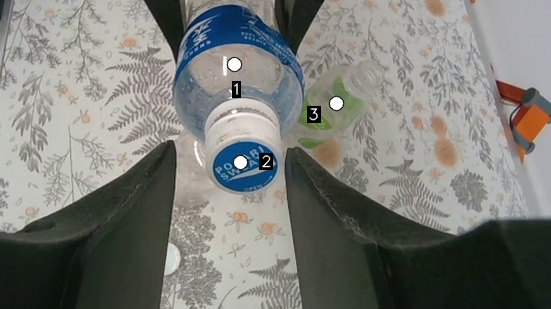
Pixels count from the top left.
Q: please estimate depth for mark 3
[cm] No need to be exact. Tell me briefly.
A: About 40 cm from the camera.
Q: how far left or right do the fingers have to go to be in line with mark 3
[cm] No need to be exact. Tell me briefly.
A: Maybe 10 cm right.
